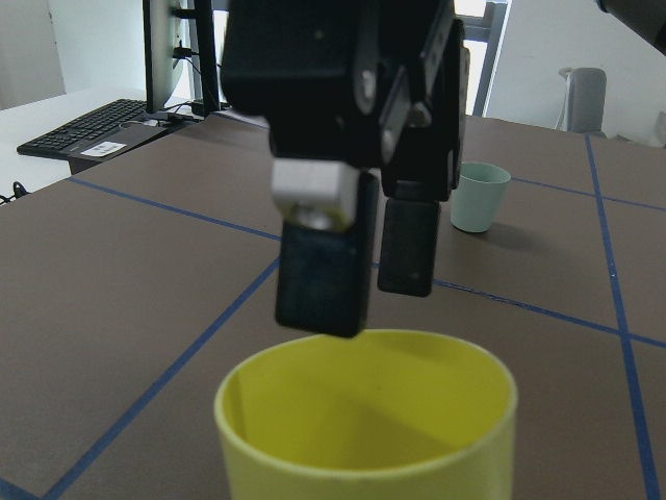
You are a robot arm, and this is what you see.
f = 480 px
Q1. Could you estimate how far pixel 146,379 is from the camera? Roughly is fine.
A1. 42 cm

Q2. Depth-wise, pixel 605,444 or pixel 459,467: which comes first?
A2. pixel 459,467

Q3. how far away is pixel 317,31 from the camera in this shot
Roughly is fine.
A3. 10 cm

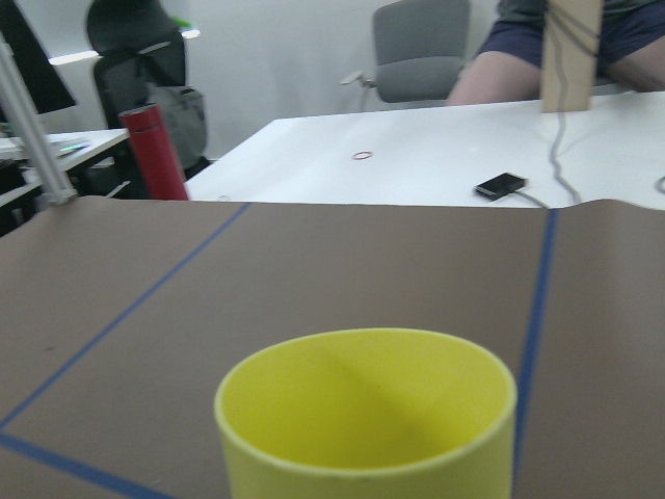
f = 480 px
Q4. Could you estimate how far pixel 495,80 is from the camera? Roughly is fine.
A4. 111 cm

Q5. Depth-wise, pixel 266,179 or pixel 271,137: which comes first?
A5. pixel 266,179

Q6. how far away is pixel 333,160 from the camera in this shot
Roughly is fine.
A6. 97 cm

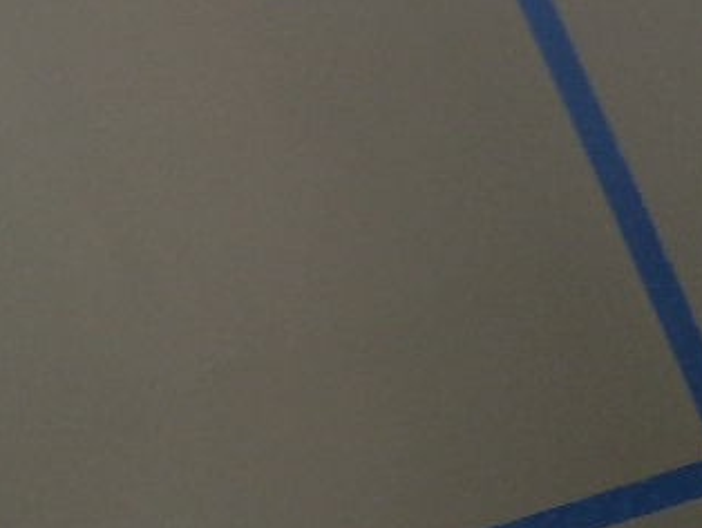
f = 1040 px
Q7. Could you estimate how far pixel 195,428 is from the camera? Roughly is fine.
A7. 36 cm

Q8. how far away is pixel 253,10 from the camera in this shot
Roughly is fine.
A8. 36 cm

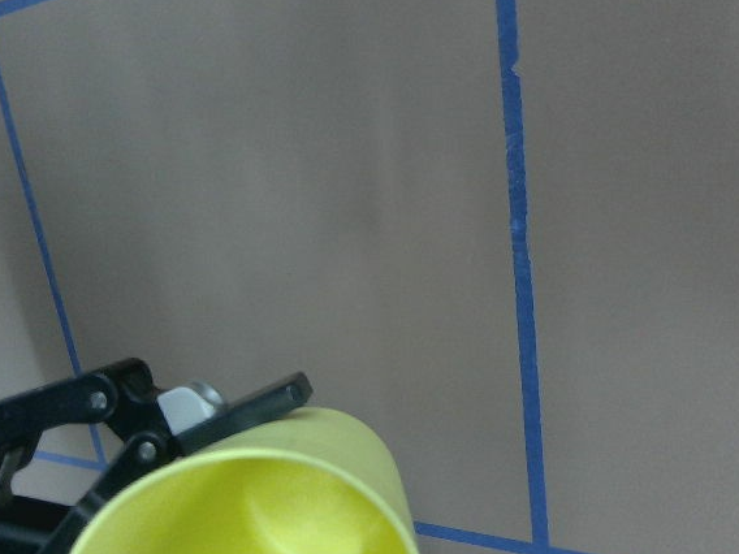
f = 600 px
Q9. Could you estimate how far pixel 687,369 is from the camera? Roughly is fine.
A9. 31 cm

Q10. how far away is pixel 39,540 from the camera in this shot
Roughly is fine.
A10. 17 cm

